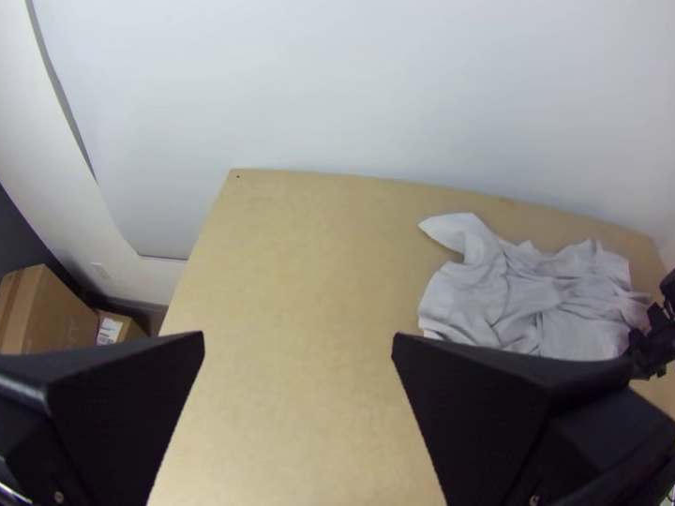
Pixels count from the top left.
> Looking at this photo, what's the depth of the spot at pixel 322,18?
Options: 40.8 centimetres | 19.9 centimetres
40.8 centimetres
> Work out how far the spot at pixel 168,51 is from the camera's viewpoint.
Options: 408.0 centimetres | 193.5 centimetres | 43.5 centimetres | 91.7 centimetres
43.5 centimetres
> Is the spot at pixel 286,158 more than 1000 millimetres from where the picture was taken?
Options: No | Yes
No
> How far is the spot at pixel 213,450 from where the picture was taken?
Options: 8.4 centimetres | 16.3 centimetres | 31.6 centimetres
31.6 centimetres
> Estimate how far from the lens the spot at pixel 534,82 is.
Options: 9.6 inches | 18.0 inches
18.0 inches
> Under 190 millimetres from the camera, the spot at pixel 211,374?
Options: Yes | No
No
